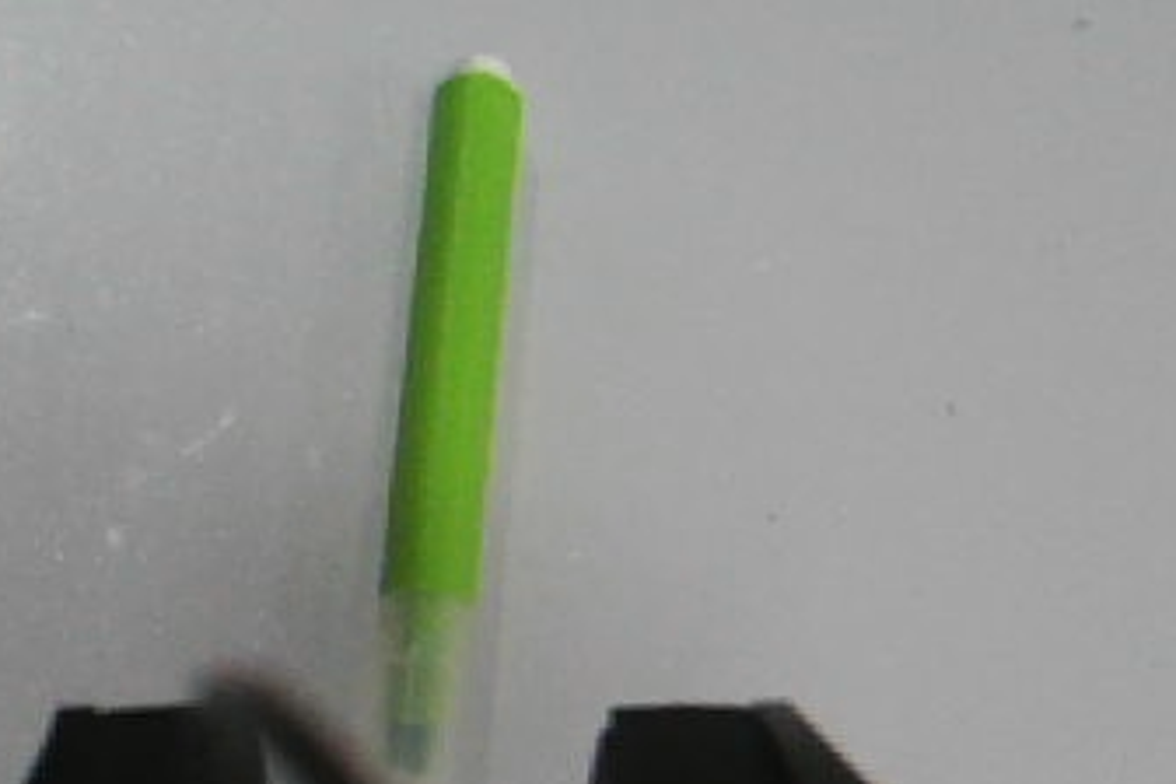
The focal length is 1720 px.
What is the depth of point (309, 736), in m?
0.27
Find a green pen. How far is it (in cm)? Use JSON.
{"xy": [449, 397], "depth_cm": 27.8}
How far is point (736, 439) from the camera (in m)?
0.29
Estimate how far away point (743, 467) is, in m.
0.29
